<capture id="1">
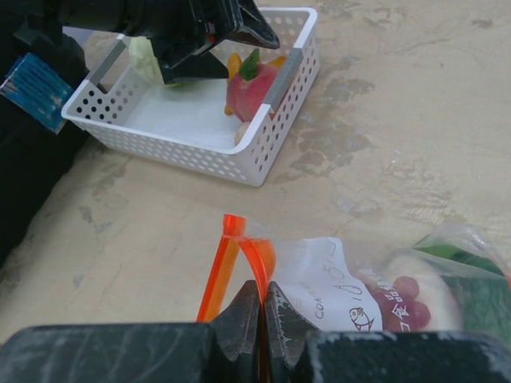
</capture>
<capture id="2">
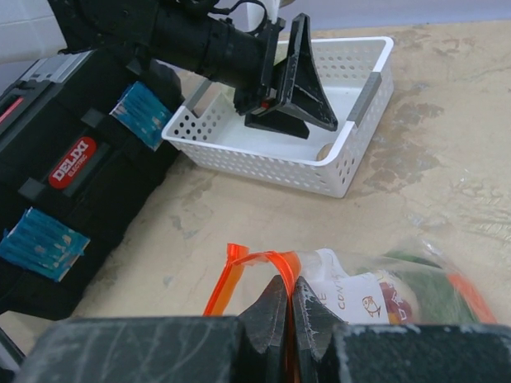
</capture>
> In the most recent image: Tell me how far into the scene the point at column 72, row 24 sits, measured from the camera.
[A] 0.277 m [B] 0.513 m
A
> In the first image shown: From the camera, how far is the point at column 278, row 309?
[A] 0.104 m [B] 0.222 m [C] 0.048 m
A
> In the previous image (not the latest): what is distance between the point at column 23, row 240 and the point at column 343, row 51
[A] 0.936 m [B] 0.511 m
B
